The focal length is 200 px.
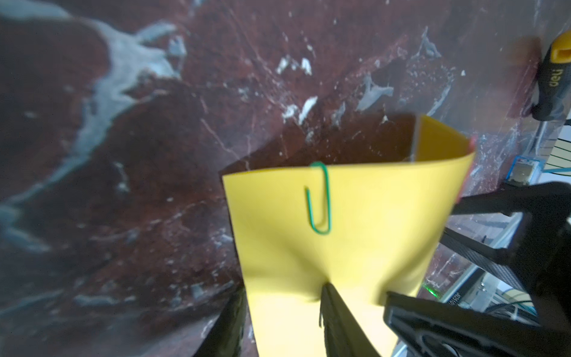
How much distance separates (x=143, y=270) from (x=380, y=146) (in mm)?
120

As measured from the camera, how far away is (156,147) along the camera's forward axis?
60 mm

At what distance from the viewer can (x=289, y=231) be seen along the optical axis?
87 millimetres

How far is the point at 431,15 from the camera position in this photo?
0.100 m

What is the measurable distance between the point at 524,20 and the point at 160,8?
0.241 meters

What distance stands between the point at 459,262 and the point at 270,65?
0.362 meters

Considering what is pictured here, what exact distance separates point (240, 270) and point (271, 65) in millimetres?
80

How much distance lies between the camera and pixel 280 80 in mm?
72

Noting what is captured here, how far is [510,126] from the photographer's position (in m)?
0.208

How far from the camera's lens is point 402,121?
116mm

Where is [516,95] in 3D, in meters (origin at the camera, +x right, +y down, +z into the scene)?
(0.216, -0.073, 0.190)

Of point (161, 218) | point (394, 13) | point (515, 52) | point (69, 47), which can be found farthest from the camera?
point (515, 52)

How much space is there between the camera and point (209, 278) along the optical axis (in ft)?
0.279

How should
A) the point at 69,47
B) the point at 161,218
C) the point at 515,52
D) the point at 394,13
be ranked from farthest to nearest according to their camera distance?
the point at 515,52
the point at 394,13
the point at 161,218
the point at 69,47

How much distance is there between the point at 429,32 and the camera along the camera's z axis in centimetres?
10.3

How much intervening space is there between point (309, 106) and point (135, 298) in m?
0.092

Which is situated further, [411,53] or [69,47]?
[411,53]

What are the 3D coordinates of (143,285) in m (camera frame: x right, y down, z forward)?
(-0.050, 0.035, 0.072)

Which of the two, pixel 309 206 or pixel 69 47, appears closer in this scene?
pixel 69 47

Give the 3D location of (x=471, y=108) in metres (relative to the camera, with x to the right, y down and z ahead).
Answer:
(0.141, -0.049, 0.154)

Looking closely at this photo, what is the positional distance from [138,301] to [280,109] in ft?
0.273

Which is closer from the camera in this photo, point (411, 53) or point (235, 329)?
point (235, 329)

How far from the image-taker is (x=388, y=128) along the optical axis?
11.2 cm
